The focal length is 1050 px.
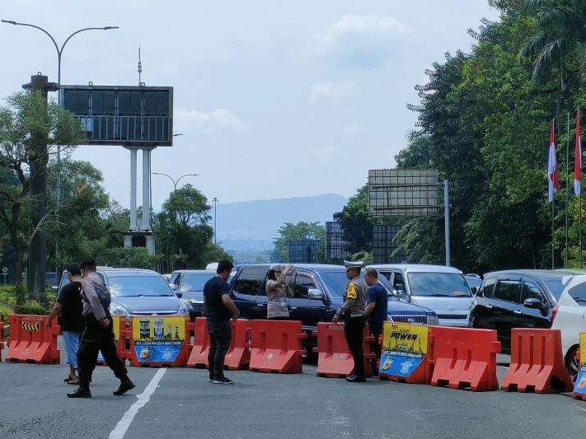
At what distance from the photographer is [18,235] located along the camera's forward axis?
39.3m

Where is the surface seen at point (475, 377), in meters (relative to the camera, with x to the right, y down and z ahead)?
(2.46, 2.14, 14.18)

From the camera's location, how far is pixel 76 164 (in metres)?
36.5

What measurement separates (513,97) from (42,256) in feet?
84.5

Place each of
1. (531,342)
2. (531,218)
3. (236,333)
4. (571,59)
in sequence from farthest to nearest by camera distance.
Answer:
(531,218), (571,59), (236,333), (531,342)

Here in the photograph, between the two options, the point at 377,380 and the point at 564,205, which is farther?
the point at 564,205

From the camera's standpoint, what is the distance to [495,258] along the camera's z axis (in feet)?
192

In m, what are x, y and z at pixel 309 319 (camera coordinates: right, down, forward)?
(0.29, 1.77, 18.39)

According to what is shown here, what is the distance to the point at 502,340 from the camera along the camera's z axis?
18869 mm

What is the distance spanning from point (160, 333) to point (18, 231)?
27.6 meters

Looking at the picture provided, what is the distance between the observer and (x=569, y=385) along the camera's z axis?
13.8 meters

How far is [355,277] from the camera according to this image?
15.4 metres

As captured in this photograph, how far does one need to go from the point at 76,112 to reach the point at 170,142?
6.55 meters

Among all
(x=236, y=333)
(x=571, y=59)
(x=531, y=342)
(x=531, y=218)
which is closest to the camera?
(x=531, y=342)

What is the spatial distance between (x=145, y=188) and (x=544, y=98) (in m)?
30.9

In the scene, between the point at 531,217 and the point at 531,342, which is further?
the point at 531,217

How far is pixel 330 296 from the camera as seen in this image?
718 inches

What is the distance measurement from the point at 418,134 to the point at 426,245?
22.9 ft

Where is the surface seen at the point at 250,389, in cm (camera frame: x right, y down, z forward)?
(-58, 230, 1416)

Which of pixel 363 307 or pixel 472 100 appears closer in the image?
pixel 363 307

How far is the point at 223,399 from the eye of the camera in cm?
1280

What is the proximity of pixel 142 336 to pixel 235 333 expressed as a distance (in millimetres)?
1606

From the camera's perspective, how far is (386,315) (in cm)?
1599
